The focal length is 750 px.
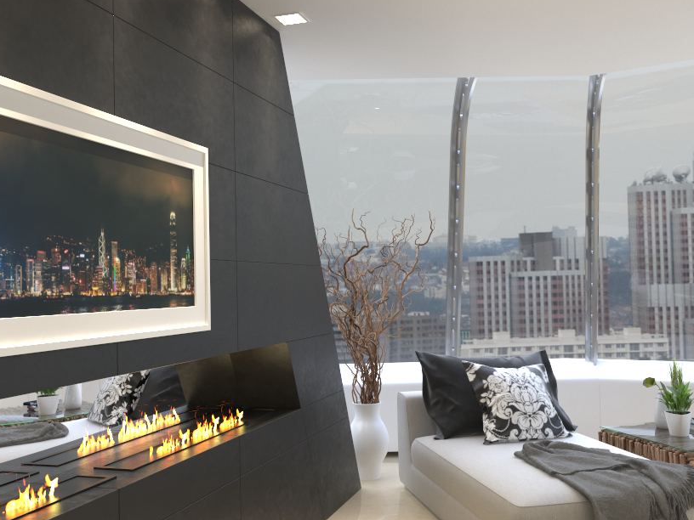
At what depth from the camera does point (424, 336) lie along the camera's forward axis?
22.5ft

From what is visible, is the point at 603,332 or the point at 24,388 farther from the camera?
the point at 603,332

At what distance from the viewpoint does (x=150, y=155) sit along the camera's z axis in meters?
2.93

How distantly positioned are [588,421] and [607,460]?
8.33ft

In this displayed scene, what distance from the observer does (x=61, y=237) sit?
95.9 inches

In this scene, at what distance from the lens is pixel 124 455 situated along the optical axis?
3.25 metres

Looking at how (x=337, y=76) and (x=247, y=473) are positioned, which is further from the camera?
(x=337, y=76)

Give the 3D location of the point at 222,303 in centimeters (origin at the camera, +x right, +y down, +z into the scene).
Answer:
(-57, 20, 349)

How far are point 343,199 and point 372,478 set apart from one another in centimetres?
235

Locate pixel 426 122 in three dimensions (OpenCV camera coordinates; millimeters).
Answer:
(670, -1156, 6341)

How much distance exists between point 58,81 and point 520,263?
4.96 metres

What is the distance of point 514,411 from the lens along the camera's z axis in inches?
188

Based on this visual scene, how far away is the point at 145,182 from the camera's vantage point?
9.54ft

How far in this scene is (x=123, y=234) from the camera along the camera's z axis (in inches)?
109

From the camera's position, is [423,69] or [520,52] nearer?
[520,52]

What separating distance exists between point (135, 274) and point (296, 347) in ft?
5.44

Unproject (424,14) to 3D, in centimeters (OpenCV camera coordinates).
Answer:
(42, -131, 402)

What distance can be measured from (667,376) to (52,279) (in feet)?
17.4

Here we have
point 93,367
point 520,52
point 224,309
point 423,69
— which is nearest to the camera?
point 93,367

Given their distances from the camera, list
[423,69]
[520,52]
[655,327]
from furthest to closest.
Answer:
[655,327]
[423,69]
[520,52]

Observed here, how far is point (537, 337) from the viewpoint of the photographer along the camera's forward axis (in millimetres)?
6894

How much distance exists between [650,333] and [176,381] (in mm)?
4539

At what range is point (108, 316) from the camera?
2.64 meters
